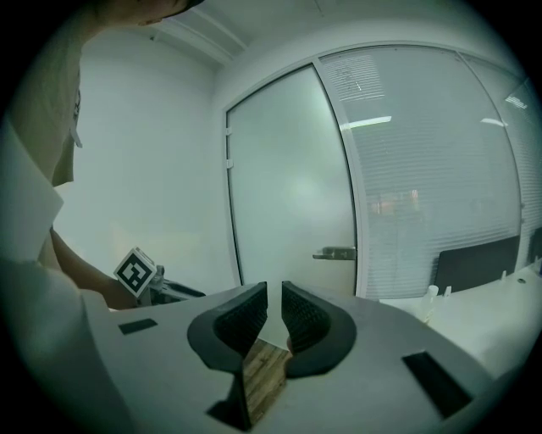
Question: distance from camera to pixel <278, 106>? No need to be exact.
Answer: 0.69 m from the camera.

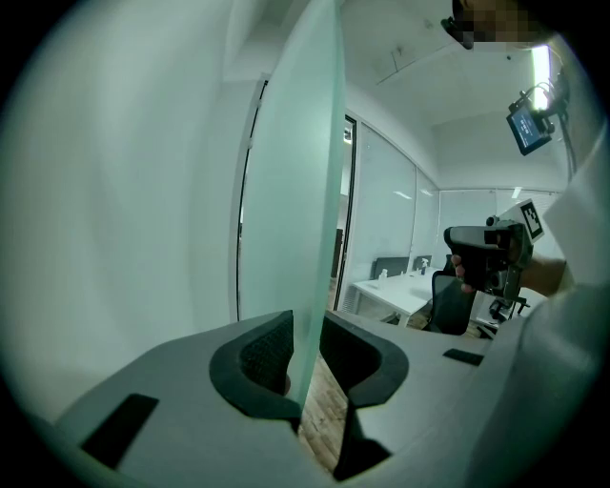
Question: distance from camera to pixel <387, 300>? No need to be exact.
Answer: 0.98 m from the camera.

